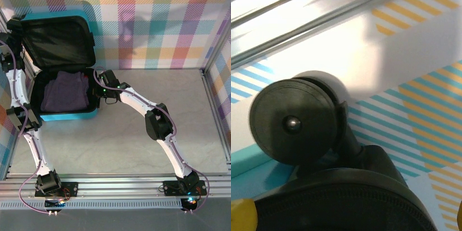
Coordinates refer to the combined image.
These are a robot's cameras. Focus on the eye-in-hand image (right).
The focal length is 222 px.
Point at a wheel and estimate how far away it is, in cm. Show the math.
Position in the image: (294, 123)
Opposite edges: (249, 123), (336, 119)
Apparent size = √((336 − 249)² + (123 − 119)²) = 87 px
Real size ≈ 5.8 cm
Distance = focal length × real size ÷ apparent size = 222 × 5.8 ÷ 87 = 14.8 cm
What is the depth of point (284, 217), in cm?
10.1
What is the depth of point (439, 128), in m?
0.19
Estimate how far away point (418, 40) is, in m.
0.17
